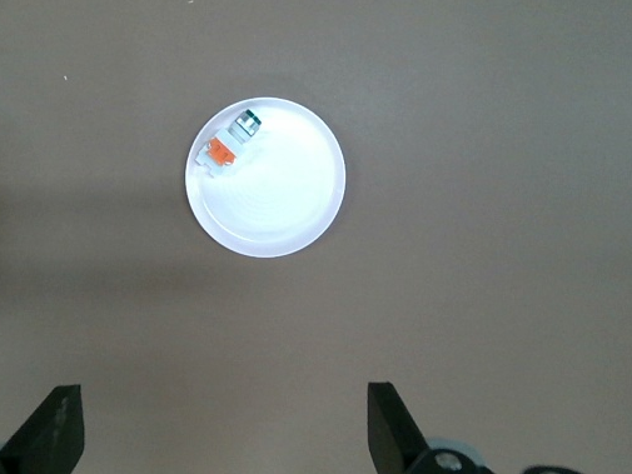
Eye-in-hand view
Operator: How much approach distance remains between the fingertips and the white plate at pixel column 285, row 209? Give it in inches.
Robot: 16.6 in
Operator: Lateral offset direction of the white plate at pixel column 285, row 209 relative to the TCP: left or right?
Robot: right
